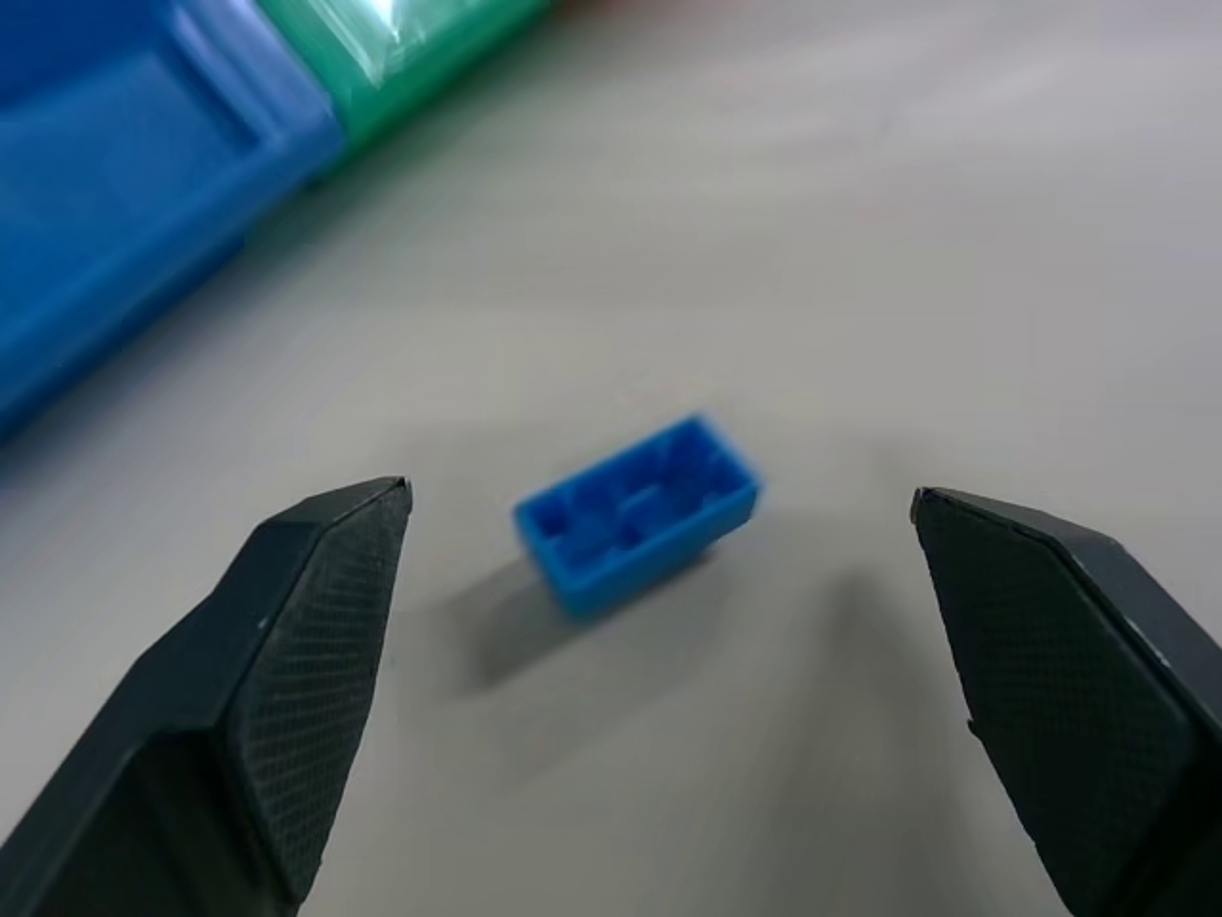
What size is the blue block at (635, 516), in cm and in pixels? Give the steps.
True span ≈ 3.3 cm
Opposite edges: (538, 569), (742, 460)
Span in the image = sqrt((742 - 538)^2 + (569 - 460)^2) = 231 px
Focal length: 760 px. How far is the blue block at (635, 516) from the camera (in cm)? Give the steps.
Depth = focal length * true span / span in the image = 760 * 3.3 / 231 = 10.9 cm
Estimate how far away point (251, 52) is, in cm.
12.4
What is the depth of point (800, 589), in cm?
11.1
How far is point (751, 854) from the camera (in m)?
0.09
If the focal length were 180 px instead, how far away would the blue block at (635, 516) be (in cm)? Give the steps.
Depth = focal length * true span / span in the image = 180 * 3.3 / 231 = 2.6 cm
